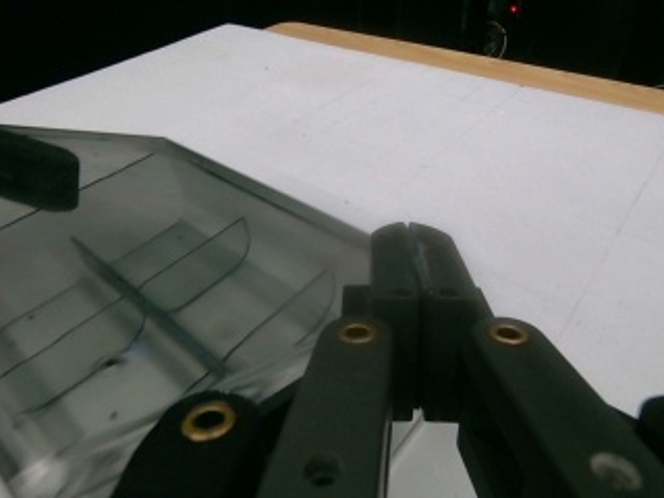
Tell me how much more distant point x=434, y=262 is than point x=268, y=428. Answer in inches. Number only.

1.1

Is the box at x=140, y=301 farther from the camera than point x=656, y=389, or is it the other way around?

box at x=140, y=301

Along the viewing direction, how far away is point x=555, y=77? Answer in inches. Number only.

16.4

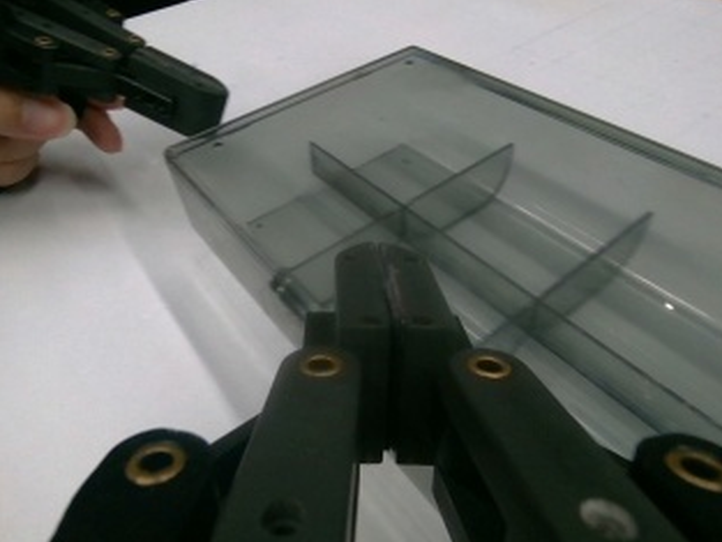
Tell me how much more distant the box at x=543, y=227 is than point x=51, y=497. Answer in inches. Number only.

2.8

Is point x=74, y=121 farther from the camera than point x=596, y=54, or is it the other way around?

point x=596, y=54

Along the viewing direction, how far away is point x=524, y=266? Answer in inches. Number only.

7.7

